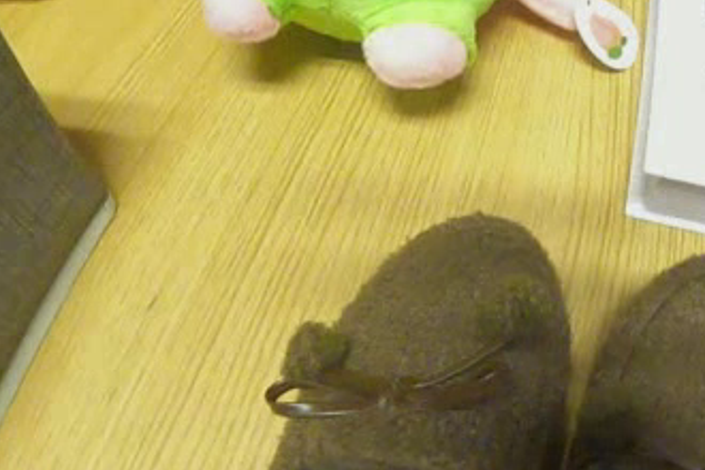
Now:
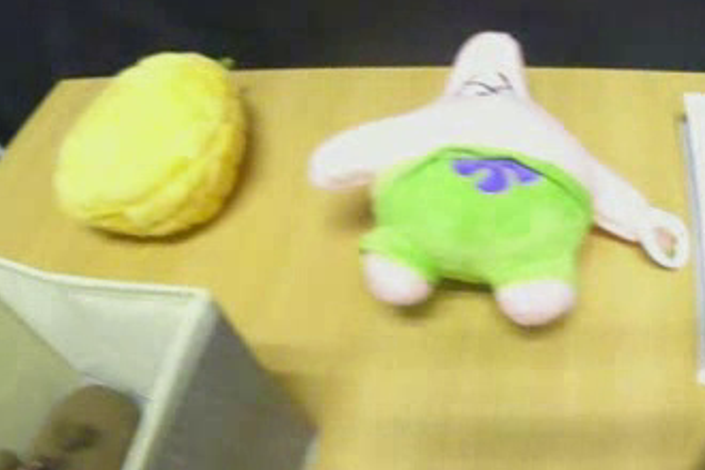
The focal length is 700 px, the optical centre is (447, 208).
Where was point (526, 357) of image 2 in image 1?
[398, 142]
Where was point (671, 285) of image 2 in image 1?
[608, 88]
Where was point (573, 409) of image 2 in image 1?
[445, 211]
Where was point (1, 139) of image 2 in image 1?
out of view
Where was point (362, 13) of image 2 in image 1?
out of view
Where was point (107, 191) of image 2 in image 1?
out of view
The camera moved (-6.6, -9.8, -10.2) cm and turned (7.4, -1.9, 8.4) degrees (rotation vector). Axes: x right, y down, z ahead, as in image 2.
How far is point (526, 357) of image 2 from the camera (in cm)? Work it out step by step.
Same point in image 1: (398, 142)
Lens distortion: too large to triangulate
Depth: about 44.0 cm
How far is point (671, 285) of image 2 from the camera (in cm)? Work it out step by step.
Same point in image 1: (608, 88)
Lens distortion: too large to triangulate
Depth: about 46.6 cm
